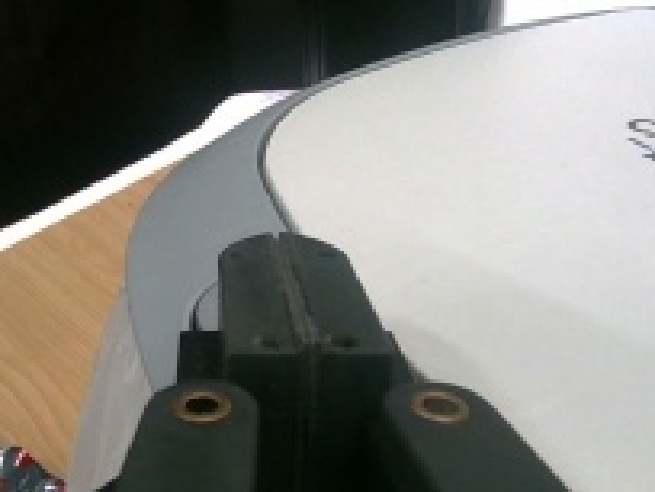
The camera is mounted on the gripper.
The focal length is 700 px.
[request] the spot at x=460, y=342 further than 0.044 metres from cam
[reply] Yes
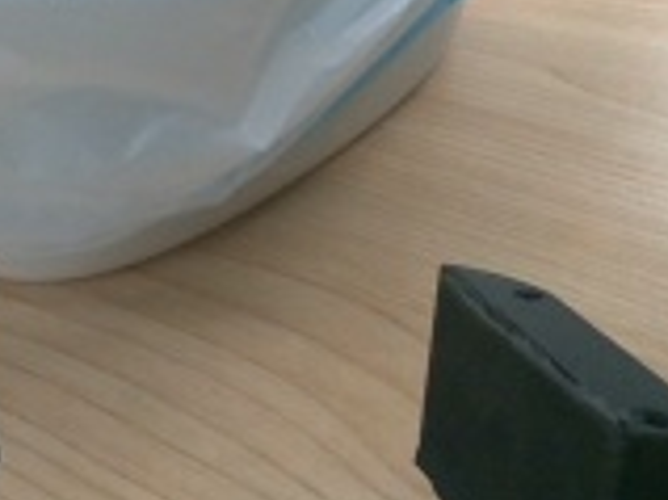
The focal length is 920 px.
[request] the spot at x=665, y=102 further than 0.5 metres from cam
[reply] No
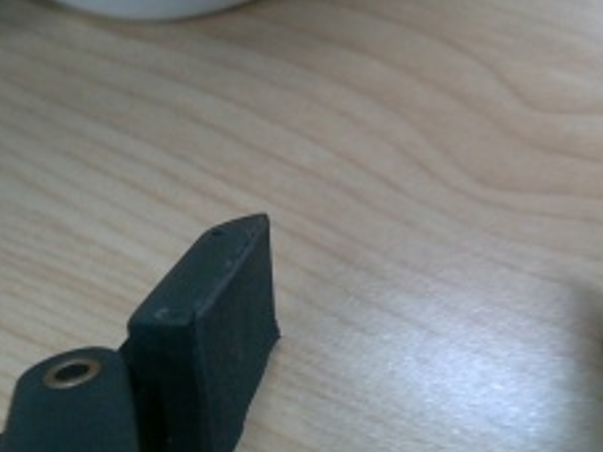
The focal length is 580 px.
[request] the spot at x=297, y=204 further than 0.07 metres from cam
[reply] Yes
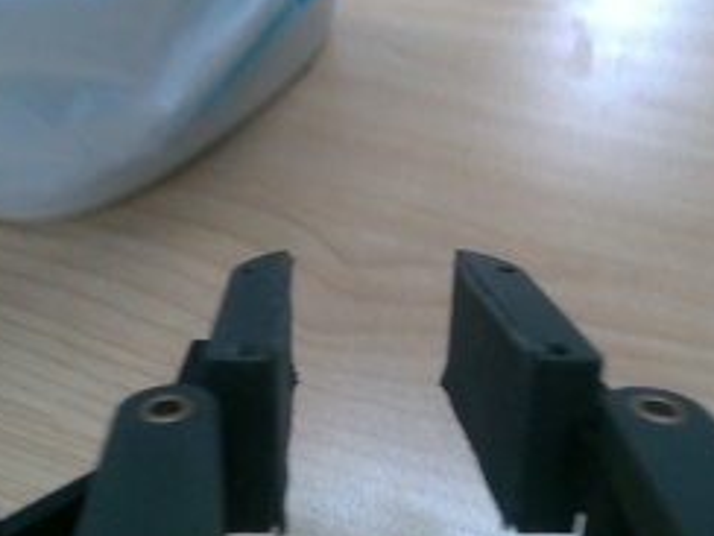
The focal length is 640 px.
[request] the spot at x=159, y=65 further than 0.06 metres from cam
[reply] Yes
